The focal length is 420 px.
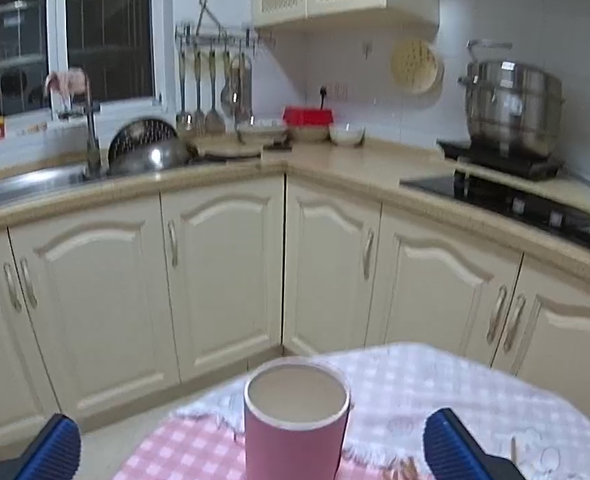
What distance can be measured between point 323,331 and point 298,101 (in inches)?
46.27

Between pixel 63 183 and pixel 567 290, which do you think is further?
pixel 63 183

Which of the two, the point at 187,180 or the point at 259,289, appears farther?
the point at 259,289

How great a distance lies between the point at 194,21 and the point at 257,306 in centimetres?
121.0

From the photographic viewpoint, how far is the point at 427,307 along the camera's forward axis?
3.356ft

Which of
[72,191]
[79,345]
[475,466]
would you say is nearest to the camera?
[475,466]

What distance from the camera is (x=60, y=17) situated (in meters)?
1.29

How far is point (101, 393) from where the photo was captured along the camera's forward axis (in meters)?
1.16

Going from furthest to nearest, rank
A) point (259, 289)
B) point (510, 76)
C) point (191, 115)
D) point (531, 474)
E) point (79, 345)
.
point (191, 115) > point (259, 289) > point (79, 345) > point (510, 76) > point (531, 474)

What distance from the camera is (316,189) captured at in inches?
50.14

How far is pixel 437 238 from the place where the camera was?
37.92 inches

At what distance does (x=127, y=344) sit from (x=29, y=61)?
1.17 metres

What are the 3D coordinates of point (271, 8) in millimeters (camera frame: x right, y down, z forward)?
(-75, -1007, 1619)

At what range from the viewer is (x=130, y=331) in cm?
117.2

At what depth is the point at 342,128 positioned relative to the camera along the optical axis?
1767 millimetres

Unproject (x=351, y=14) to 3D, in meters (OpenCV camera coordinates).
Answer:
(0.221, -0.829, 1.373)

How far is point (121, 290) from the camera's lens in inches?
44.01

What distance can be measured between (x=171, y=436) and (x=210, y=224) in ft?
3.01

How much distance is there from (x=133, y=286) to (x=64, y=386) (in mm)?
383

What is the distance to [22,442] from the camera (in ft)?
3.29

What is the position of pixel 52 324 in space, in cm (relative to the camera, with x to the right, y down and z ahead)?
(-66.8, 21.8, 100.1)

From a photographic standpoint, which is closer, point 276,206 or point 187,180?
point 187,180

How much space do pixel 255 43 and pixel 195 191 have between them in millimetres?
976
